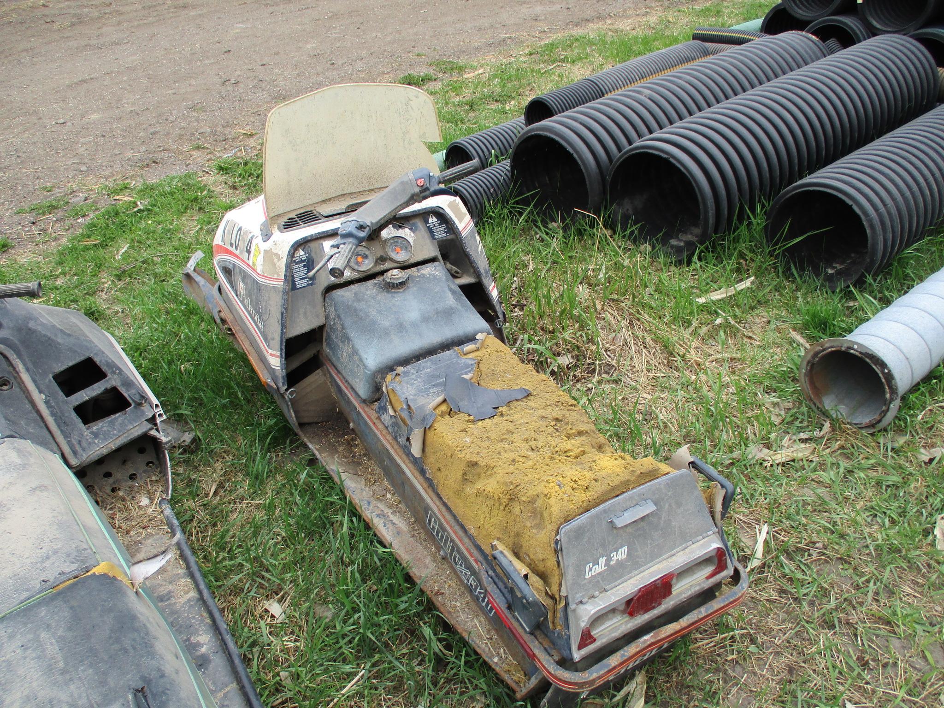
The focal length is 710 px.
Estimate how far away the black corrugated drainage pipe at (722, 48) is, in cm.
678.1
